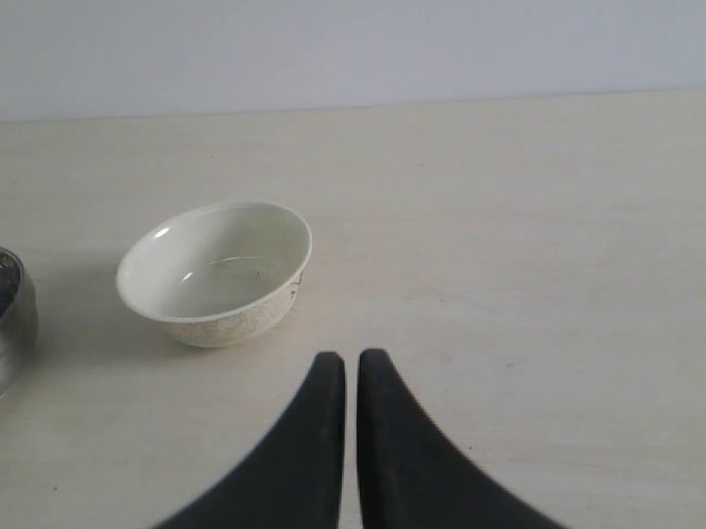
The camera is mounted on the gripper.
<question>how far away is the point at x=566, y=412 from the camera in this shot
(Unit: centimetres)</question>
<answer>30.1 centimeters.</answer>
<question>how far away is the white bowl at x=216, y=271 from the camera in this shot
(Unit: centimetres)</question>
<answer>41.5 centimeters.</answer>
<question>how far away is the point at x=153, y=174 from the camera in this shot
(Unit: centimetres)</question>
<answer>57.0 centimeters.</answer>
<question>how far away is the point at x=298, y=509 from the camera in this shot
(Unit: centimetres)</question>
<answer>6.3 centimeters.</answer>
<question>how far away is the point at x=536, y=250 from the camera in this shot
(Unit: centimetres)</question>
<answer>41.2 centimeters.</answer>
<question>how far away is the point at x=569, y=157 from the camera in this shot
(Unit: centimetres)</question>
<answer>51.6 centimeters.</answer>
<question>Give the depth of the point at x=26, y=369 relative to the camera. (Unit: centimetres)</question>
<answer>36.6 centimeters.</answer>
